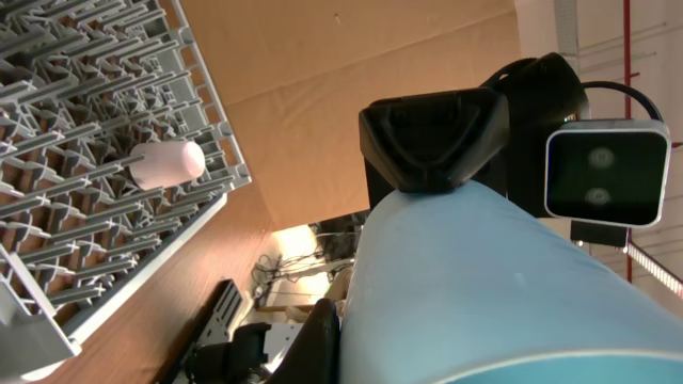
Could you estimate how far the spot at pixel (x=651, y=40) is from the camera? Answer: The distance from the camera to the spot at pixel (x=651, y=40) is 2.430 m.
Which would the camera see as farther away: the spot at pixel (x=141, y=324) or the spot at pixel (x=340, y=213)? Answer: Of the spot at pixel (x=141, y=324) and the spot at pixel (x=340, y=213), the camera is farther from the spot at pixel (x=340, y=213).
Depth of the spot at pixel (x=286, y=226) from the viewer? Answer: In camera coordinates, the spot at pixel (x=286, y=226) has a depth of 1.079 m.
